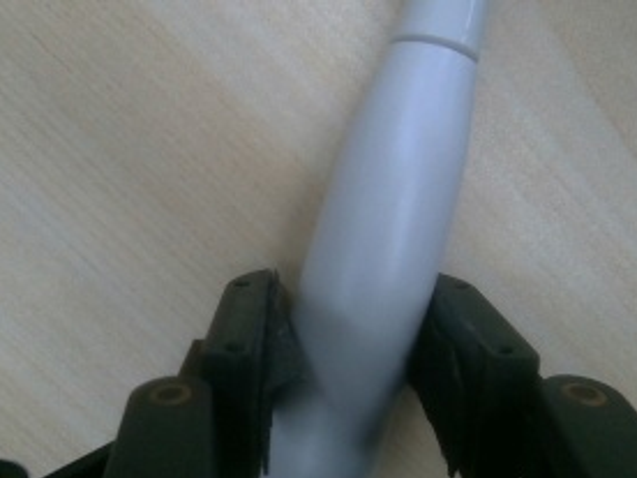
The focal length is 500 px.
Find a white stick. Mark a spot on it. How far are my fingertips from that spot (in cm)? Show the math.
Where the fingertips would meet: at (338, 315), depth ~ 11.2 cm
White stick: at (386, 215), depth ~ 8.2 cm
Forward = object depth - fingertip depth = 8.2 - 11.2 = -3.0 cm
Right of the fingertips ~ 0.5 cm
Down from the fingertips ~ -1.8 cm
Distance = sqrt(forward**2 + right**2 + down**2) = sqrt((-3.0)**2 + 0.5**2 + (-1.8)**2) = 3.5 cm
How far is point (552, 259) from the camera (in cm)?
11.3
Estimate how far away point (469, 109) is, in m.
0.084
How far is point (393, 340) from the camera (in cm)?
8.5
